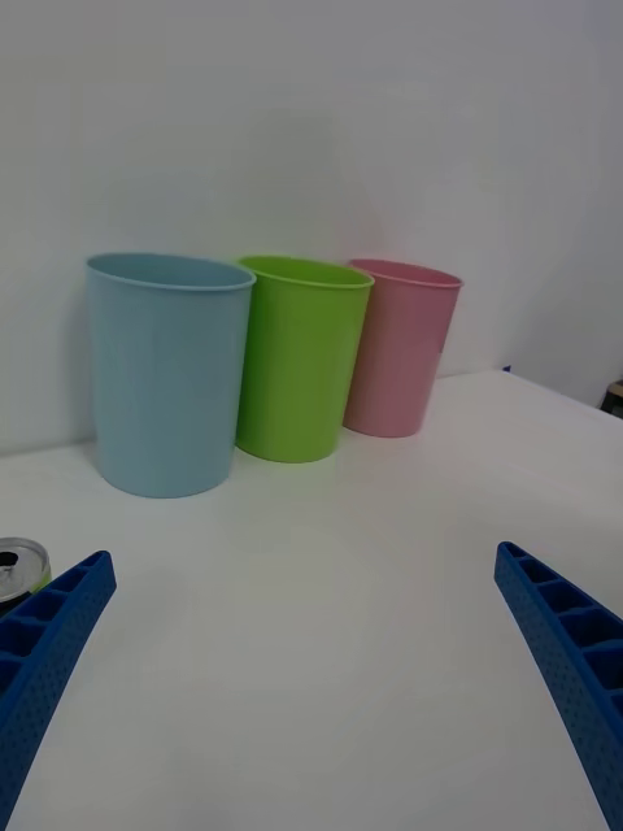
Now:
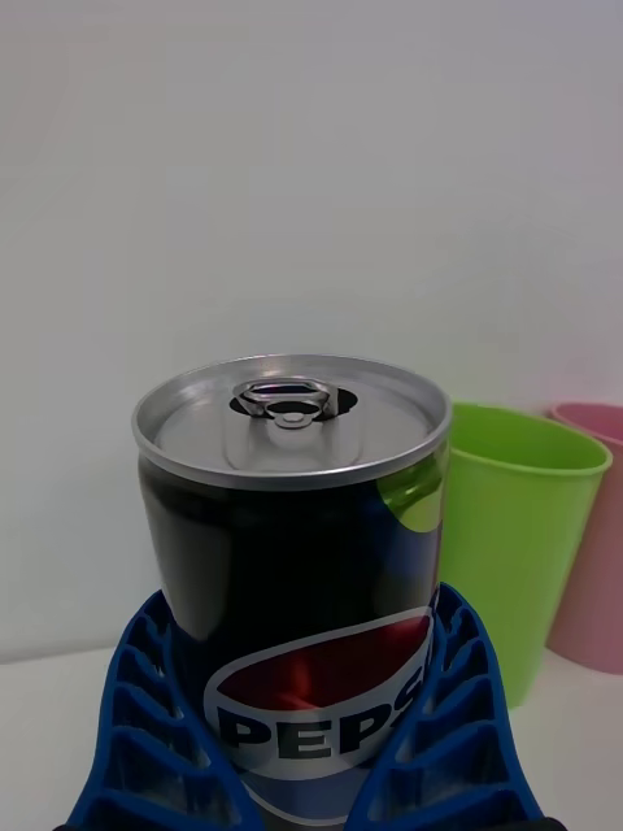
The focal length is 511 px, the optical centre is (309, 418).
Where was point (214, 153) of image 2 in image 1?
[70, 32]
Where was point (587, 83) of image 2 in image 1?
[359, 2]
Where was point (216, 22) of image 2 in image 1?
out of view
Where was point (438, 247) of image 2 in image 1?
[255, 127]
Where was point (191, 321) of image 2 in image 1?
[65, 178]
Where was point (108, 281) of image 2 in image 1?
out of view
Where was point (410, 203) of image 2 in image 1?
[232, 89]
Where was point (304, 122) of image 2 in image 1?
[142, 12]
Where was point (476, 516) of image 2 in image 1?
[288, 320]
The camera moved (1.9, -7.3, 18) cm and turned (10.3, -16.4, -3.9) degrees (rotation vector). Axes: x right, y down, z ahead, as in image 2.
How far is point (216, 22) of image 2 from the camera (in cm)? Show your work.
In image 1: out of view, so can't triangulate
Depth: about 34.0 cm
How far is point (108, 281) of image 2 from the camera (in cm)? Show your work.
In image 1: out of view, so can't triangulate
Depth: about 36.1 cm
